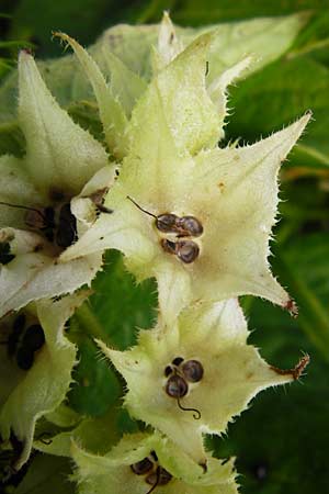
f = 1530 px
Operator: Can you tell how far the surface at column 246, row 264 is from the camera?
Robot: 6.4 in
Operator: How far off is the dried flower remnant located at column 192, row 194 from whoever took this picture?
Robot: 6.7 in
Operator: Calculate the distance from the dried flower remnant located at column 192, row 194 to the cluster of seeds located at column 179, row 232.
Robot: 0.2 in
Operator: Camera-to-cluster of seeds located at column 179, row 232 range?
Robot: 6.7 in
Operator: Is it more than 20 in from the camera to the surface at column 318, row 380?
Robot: no
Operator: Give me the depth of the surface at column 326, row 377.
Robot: 9.9 in
